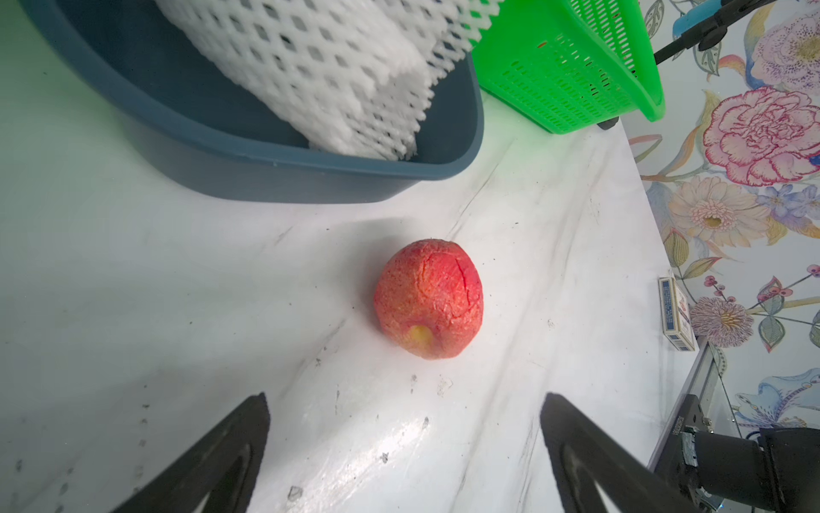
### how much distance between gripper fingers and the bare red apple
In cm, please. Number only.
4.0

